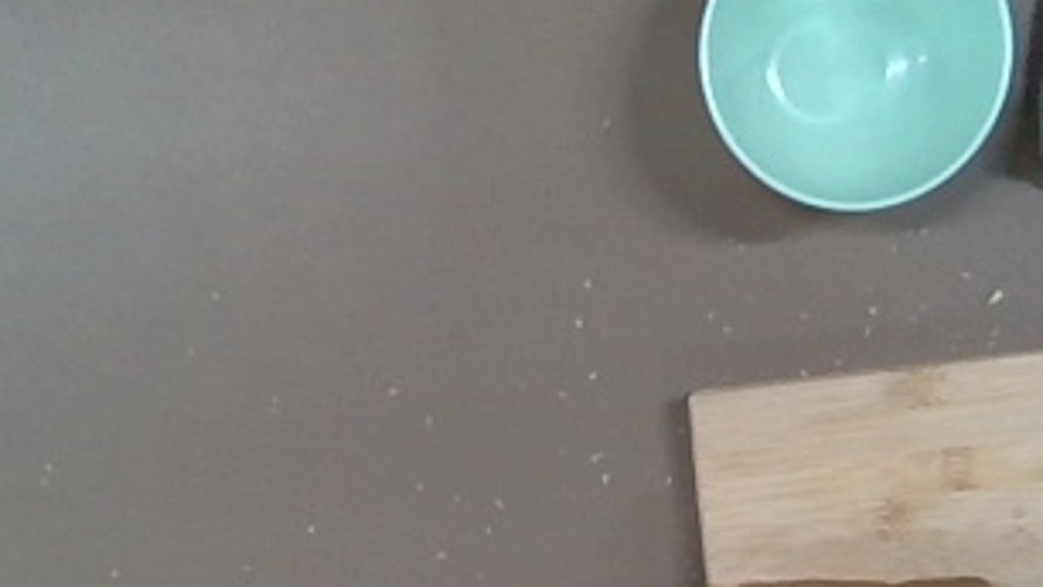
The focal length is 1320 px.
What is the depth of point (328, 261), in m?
0.57
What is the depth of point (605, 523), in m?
0.58
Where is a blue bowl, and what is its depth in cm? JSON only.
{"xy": [853, 35], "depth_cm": 53.6}
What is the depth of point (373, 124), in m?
0.56
